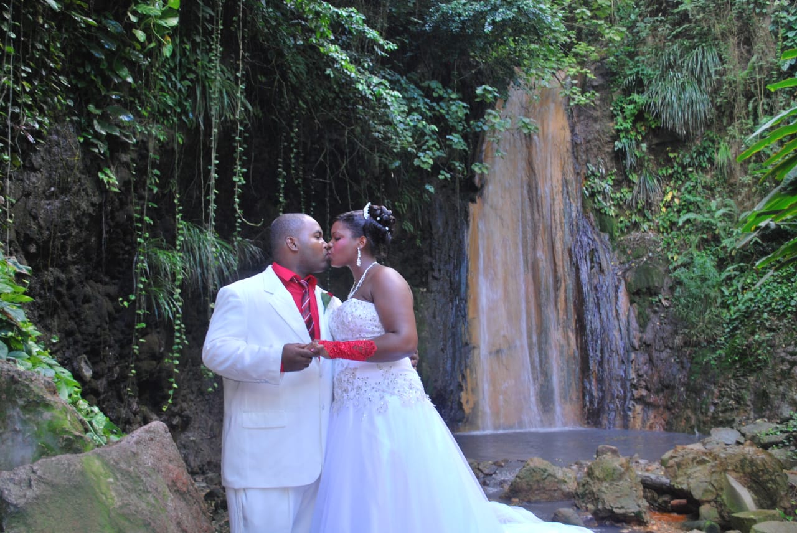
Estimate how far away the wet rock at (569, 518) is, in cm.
552.7
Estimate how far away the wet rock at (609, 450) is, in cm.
758.6
